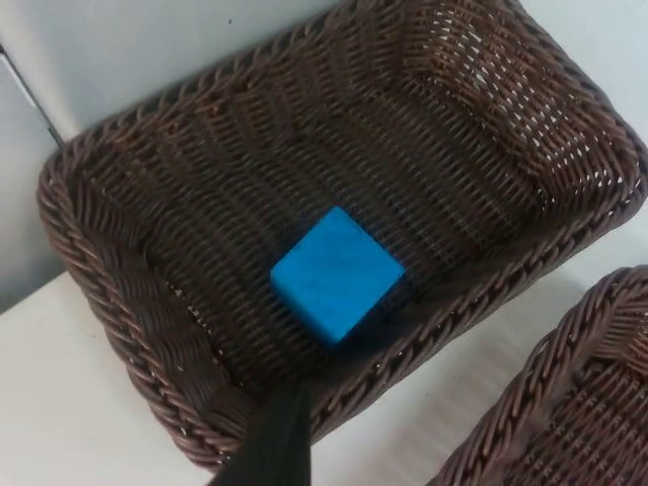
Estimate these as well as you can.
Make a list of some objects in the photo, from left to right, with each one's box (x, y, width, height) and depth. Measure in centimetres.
- brown wicker basket: [38, 0, 610, 470]; 38.9 cm
- blue cube: [270, 208, 134, 136]; 30.1 cm
- brown wicker basket: [429, 266, 219, 220]; 33.8 cm

